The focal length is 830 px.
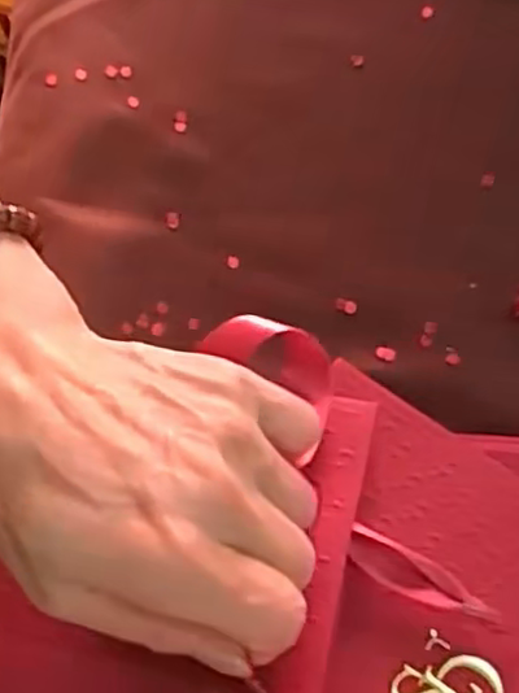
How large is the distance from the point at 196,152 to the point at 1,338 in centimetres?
18.7

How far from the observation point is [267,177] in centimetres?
38.2

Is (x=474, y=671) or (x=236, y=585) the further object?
(x=474, y=671)

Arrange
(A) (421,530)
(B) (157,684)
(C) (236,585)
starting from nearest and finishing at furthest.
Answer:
1. (C) (236,585)
2. (B) (157,684)
3. (A) (421,530)

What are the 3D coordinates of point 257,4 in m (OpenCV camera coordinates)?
(-0.002, -0.163, 0.398)

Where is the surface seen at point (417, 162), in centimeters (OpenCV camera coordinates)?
(7.1, -8.4, 38.8)

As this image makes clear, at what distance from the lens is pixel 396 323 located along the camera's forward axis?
0.368 m

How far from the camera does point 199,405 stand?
219 mm

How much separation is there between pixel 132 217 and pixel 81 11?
0.103 metres

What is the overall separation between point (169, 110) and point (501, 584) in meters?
0.244

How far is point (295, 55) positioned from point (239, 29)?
0.029m

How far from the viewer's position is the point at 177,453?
20.8 cm

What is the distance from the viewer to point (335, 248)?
1.240ft

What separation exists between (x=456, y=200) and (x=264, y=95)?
10.0cm

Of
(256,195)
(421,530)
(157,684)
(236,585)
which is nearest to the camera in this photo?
(236,585)

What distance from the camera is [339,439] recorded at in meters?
0.275

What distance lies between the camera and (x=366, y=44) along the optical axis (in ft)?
1.310

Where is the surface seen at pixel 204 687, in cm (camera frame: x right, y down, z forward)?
(-1.7, 10.4, 24.9)

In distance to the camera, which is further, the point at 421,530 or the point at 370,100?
the point at 370,100

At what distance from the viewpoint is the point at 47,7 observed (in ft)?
1.248

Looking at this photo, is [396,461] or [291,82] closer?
[396,461]

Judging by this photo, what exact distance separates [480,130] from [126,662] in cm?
27.9

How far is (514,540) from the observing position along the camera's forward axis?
27.9cm
